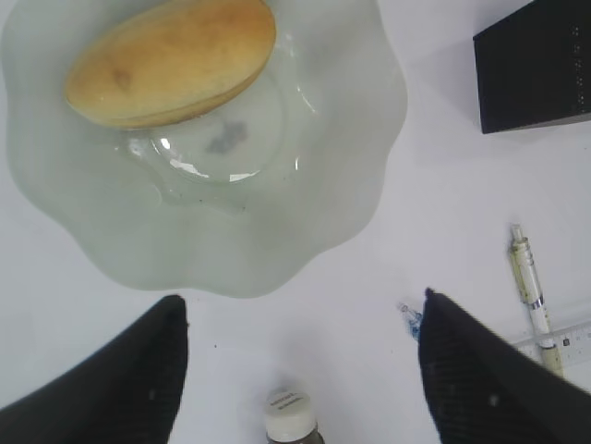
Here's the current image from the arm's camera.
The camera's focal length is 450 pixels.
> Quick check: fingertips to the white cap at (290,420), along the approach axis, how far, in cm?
11.1 cm.
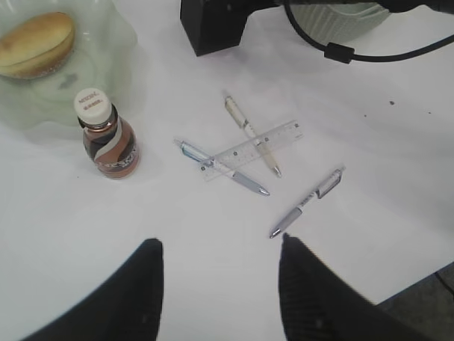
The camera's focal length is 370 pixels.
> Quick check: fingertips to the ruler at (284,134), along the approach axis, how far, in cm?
40.8 cm.
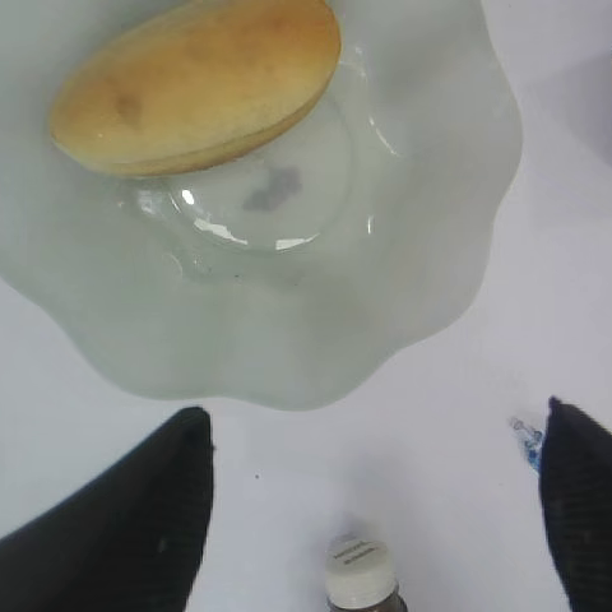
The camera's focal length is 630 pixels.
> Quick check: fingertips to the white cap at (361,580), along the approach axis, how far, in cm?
11.1 cm.
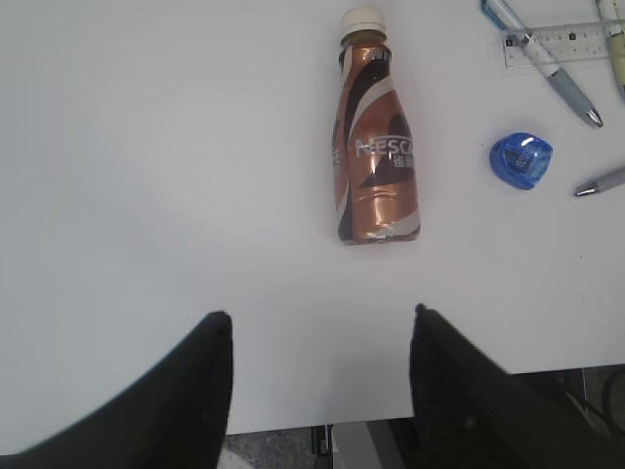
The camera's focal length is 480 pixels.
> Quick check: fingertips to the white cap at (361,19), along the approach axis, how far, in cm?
26.1 cm.
